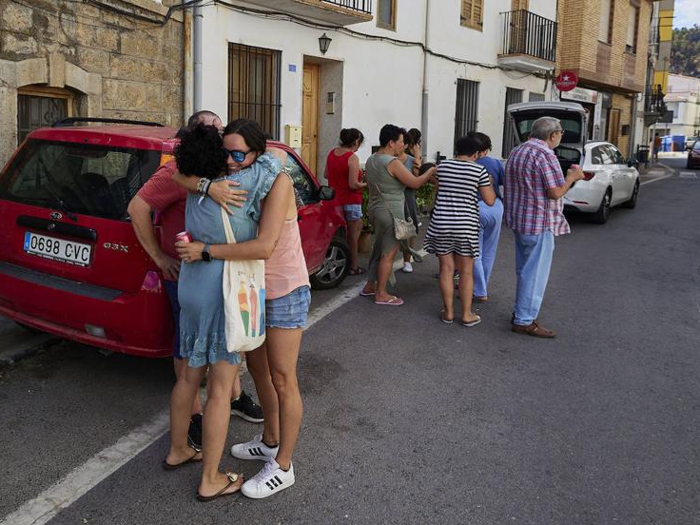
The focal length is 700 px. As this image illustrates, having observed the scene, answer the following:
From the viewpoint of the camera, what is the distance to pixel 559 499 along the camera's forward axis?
3112 millimetres

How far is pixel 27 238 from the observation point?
13.5ft

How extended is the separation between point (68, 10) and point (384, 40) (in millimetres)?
7615

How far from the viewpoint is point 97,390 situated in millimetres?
4209

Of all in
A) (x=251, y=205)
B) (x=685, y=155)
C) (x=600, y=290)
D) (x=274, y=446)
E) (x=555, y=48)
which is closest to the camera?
(x=251, y=205)

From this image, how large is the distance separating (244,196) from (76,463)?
1.60 metres

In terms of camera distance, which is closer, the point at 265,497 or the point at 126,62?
the point at 265,497

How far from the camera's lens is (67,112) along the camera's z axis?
6690mm

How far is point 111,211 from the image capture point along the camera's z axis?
3.88 m

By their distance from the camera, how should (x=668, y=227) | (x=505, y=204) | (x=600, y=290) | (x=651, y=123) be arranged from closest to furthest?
(x=505, y=204), (x=600, y=290), (x=668, y=227), (x=651, y=123)

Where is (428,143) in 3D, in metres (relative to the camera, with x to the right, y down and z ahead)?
(1.68, -2.55, 14.99)

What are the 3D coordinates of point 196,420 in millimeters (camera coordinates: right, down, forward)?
(-782, 806, 3540)

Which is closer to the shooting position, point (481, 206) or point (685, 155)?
point (481, 206)

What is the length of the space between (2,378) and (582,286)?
555 cm

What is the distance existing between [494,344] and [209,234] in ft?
10.3

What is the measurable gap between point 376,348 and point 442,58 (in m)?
11.2

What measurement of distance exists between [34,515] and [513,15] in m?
17.7

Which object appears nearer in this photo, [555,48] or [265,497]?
[265,497]

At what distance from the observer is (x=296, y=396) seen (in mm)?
3105

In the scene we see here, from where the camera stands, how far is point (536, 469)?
11.1 feet

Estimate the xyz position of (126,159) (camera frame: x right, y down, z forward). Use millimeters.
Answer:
(-1283, -594, 3992)

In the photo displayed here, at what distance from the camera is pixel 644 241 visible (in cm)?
1059

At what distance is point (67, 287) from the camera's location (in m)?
3.95
